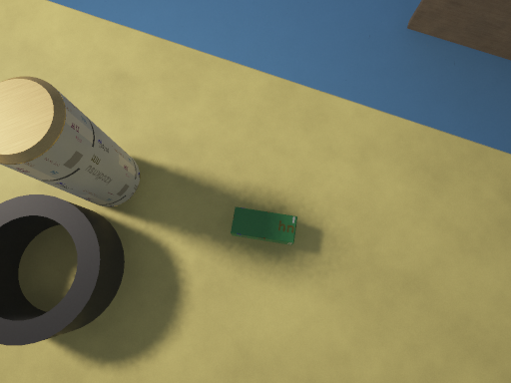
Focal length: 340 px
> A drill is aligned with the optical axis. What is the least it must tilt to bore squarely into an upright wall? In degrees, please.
77
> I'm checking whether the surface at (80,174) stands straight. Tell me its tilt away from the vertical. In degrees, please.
0
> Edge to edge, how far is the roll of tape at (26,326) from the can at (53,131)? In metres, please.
0.006
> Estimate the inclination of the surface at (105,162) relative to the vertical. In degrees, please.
0
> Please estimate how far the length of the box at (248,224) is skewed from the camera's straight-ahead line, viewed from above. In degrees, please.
79
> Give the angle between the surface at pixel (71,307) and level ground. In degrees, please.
0
